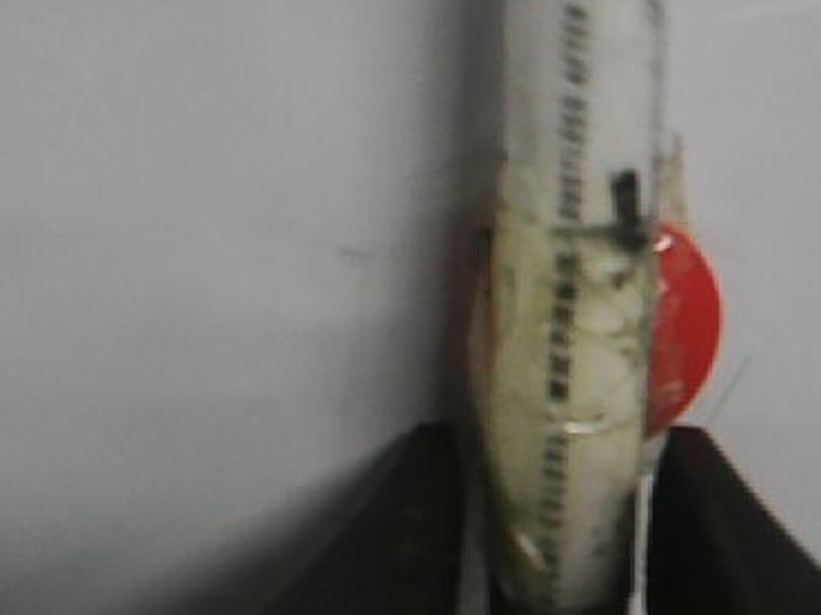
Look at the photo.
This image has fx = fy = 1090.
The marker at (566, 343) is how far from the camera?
9.7cm
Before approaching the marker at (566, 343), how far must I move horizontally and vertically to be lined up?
right: 0.0cm, up: 2.5cm
